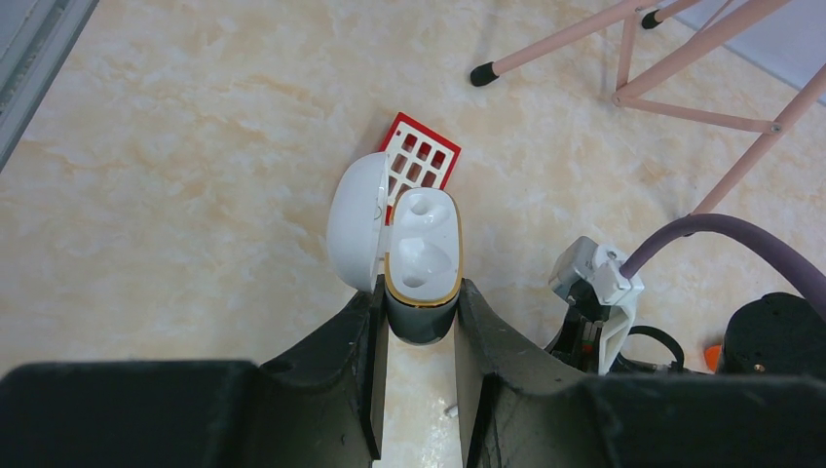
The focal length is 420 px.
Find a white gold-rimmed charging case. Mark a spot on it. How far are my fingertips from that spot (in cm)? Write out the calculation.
Where the fingertips would meet: at (419, 288), depth ~ 14.9 cm
White gold-rimmed charging case: at (417, 244), depth ~ 12.4 cm
Ahead = object depth - fingertip depth = 12.4 - 14.9 = -2.5 cm
Right of the fingertips ~ -0.1 cm
Down from the fingertips ~ -1.6 cm
Straight-line distance = sqrt(ahead**2 + right**2 + down**2) = sqrt((-2.5)**2 + (-0.1)**2 + (-1.6)**2) = 3.0 cm
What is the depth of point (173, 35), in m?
0.341
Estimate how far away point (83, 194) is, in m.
0.297
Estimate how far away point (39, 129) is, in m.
0.296
